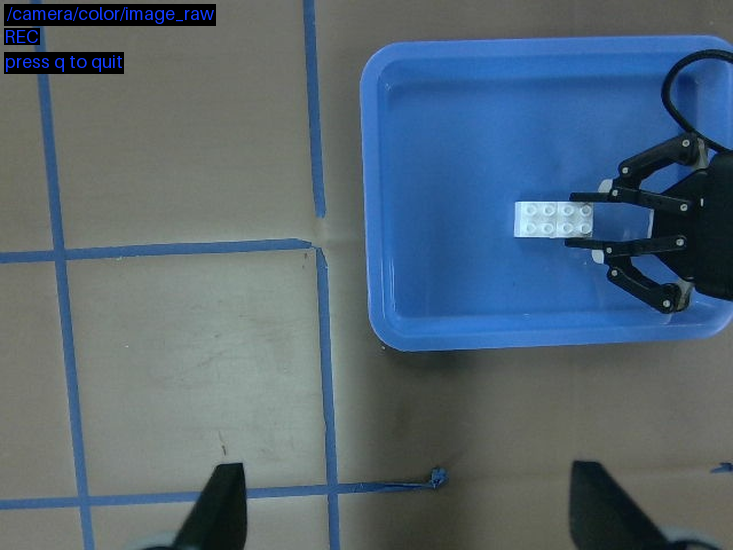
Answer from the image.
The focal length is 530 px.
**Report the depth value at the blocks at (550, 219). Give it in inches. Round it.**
19

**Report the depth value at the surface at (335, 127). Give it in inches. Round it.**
19

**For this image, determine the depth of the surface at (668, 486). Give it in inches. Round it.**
21

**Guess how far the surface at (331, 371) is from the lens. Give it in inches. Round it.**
20

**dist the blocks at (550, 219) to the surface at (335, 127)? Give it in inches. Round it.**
8

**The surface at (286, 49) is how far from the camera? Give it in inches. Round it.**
19

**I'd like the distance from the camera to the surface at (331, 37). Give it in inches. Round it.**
19

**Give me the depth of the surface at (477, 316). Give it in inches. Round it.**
20

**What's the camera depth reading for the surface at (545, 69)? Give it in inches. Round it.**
19

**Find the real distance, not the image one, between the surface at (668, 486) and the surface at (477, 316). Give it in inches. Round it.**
10

